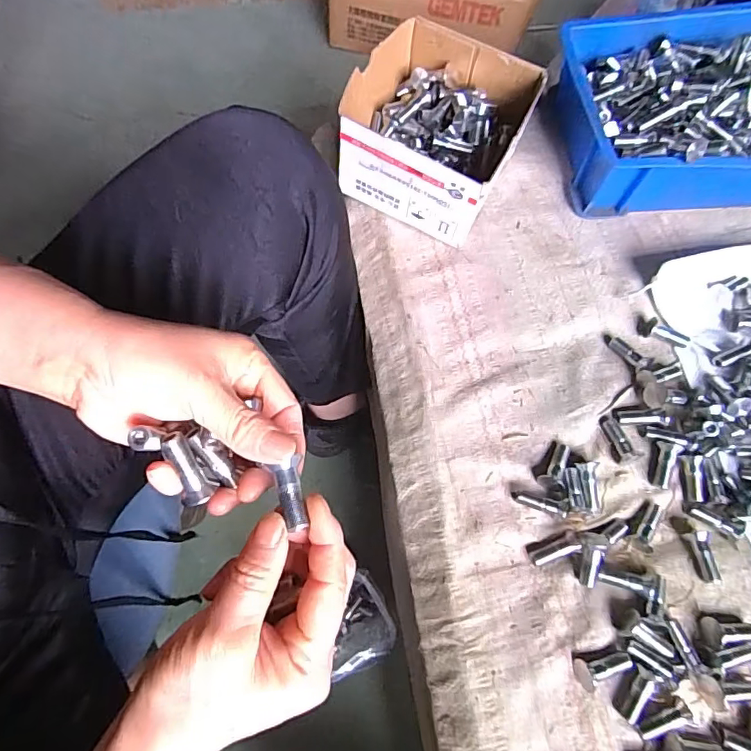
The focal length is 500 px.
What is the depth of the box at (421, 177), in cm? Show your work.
Opposite edges: (469, 37), (383, 214)
Actual size ≈ 17.6 cm
Size in the image = √((469 − 383)² + (214 − 37)²) = 197 px
Distance from the camera = focal length × actual size ÷ size in the image = 500 × 17.6 ÷ 197 = 44.7 cm
